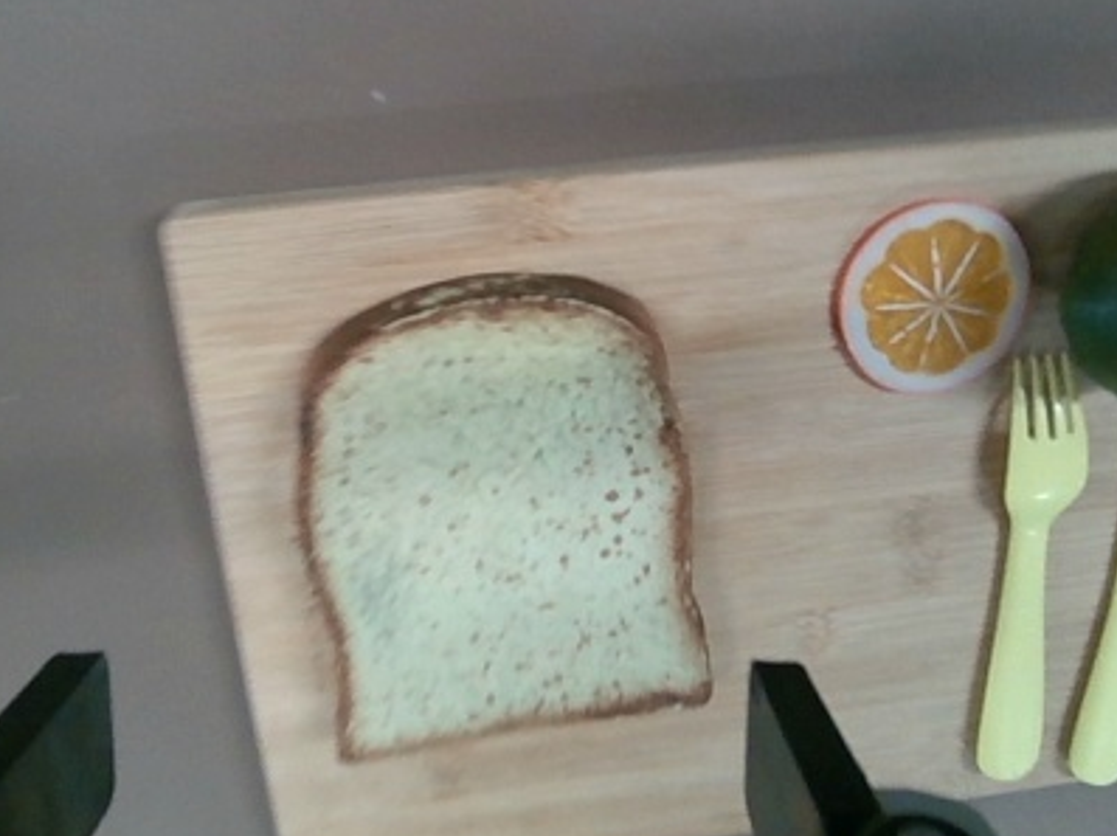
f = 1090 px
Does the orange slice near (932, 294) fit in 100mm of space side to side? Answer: yes
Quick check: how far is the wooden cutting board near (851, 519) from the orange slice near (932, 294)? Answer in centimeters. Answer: 7.7
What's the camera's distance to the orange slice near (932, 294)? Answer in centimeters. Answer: 30.9
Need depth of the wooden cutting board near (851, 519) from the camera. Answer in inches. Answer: 13.3
